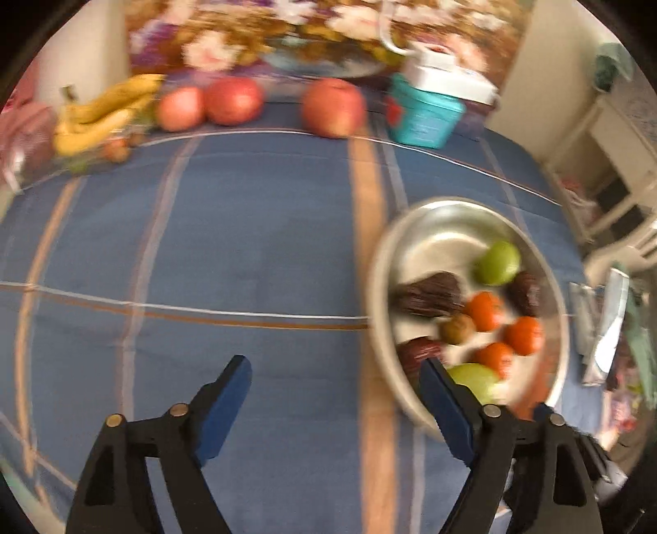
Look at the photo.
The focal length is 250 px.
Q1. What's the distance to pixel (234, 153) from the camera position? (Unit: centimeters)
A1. 22.8

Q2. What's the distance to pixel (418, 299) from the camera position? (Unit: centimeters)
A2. 17.7

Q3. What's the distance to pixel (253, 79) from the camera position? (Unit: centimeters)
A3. 24.4

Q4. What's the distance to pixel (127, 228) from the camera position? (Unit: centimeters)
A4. 18.5

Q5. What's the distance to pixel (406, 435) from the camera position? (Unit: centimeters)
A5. 16.0

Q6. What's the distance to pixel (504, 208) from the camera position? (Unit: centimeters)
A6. 26.5

